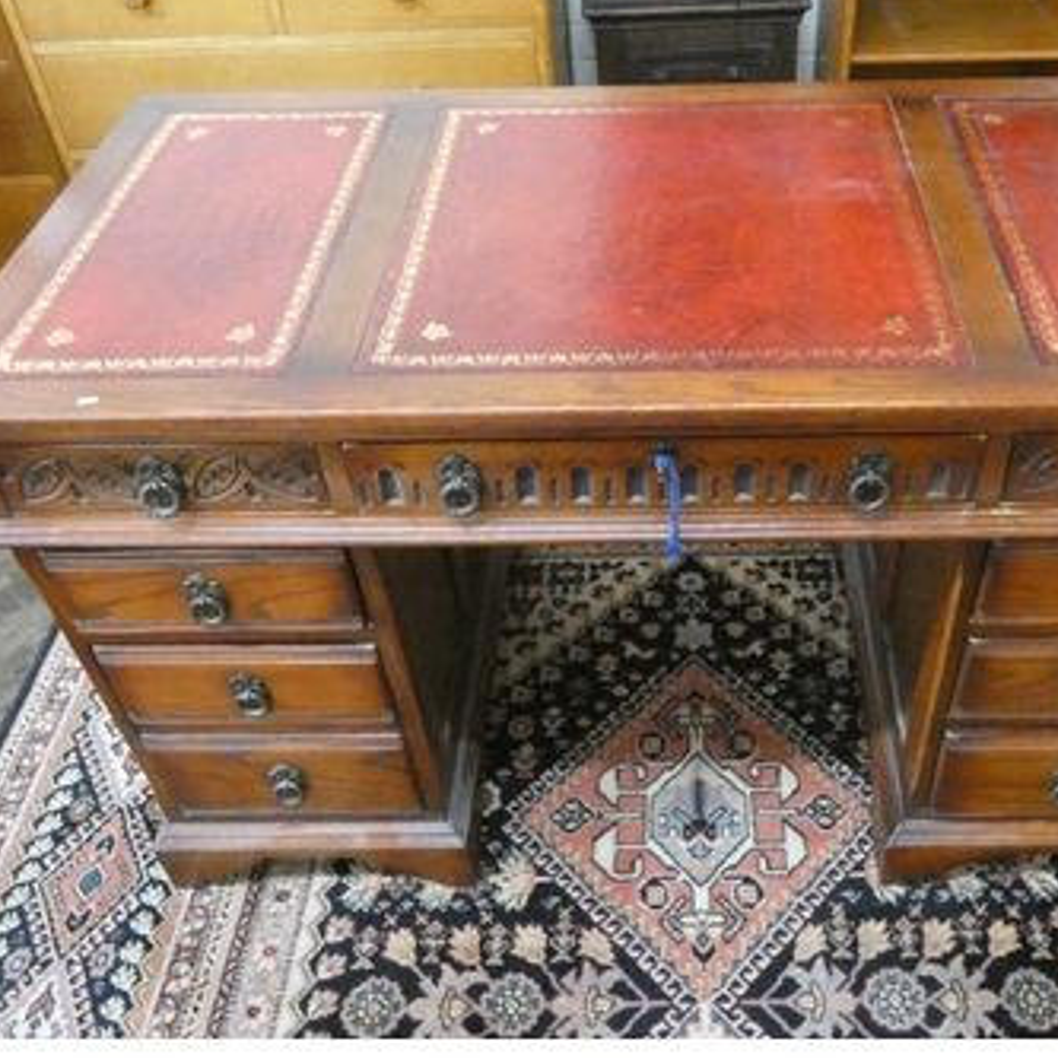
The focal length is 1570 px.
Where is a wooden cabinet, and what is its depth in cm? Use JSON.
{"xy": [265, 30], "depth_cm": 255.0}
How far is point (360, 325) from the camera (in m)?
1.527
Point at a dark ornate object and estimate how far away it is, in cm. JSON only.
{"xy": [694, 20], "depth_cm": 255.8}
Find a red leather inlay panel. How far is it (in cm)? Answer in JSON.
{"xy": [668, 243], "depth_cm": 162.1}
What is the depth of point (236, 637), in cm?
166.8
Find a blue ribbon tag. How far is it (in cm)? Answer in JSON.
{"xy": [675, 503], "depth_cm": 151.5}
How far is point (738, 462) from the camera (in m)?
1.500
